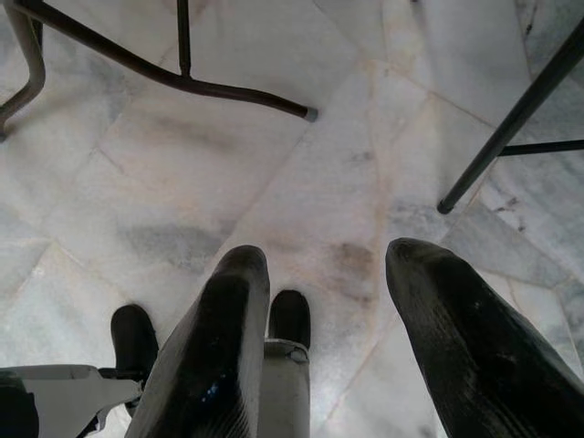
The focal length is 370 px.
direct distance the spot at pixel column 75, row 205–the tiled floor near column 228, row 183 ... 0.297 m
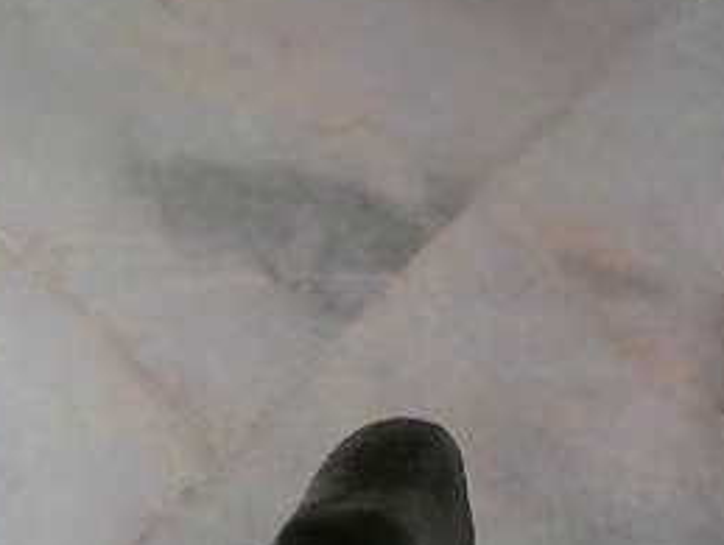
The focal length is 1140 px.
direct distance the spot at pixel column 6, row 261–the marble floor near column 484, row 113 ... 0.314 m
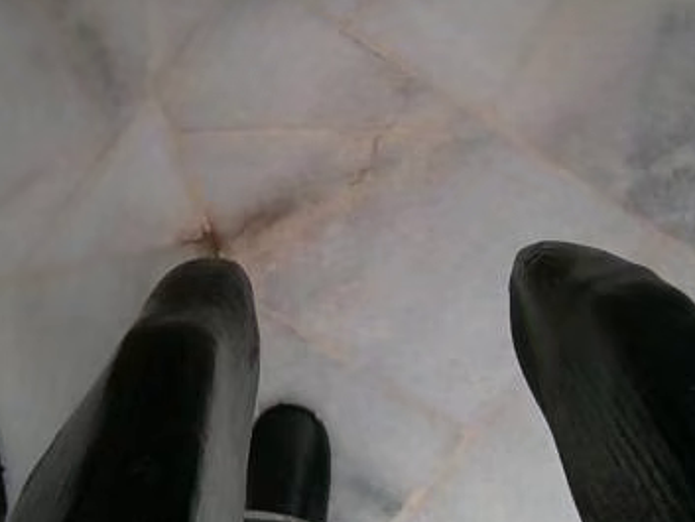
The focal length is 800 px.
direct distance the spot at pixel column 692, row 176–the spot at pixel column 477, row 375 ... 0.249 m
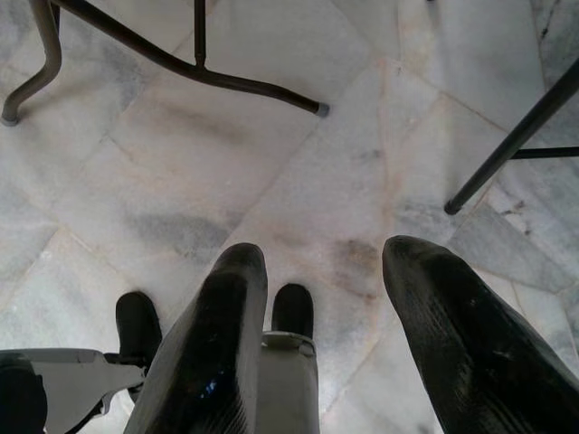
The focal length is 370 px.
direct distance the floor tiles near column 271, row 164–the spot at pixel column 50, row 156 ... 0.437 m
